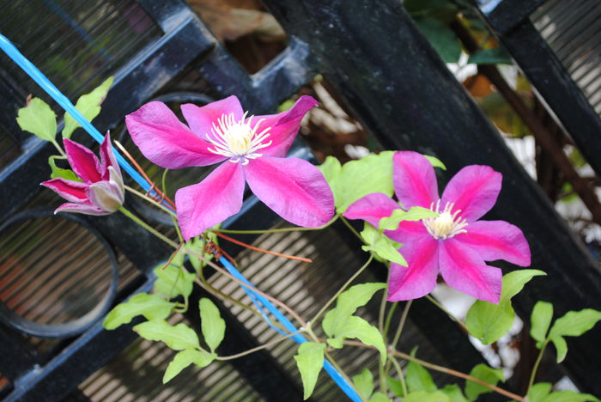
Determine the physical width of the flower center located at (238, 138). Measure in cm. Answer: 3 centimeters
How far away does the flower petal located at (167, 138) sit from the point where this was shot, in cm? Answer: 54 centimeters
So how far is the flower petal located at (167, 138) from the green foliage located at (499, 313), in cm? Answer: 22 centimeters
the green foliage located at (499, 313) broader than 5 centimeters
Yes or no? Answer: no
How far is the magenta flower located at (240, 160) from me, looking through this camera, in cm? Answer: 54 centimeters
